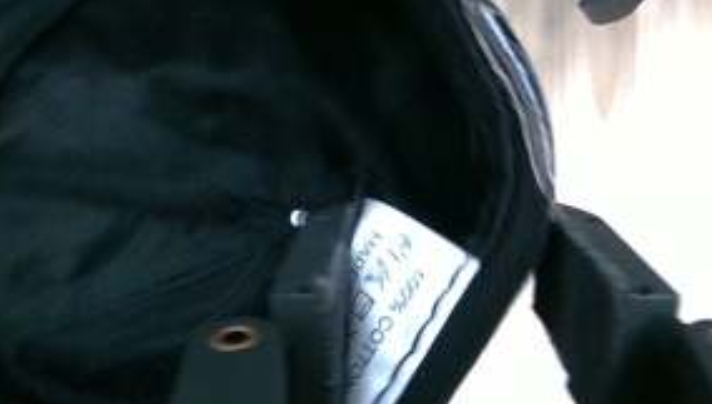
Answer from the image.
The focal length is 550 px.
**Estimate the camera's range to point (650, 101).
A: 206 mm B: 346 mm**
A: 206 mm

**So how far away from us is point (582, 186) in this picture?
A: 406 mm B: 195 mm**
B: 195 mm

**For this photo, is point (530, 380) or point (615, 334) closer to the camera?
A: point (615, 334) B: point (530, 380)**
A: point (615, 334)

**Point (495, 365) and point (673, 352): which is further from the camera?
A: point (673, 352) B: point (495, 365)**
B: point (495, 365)

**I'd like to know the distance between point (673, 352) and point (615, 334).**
7 mm.

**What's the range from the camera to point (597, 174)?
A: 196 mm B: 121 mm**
A: 196 mm

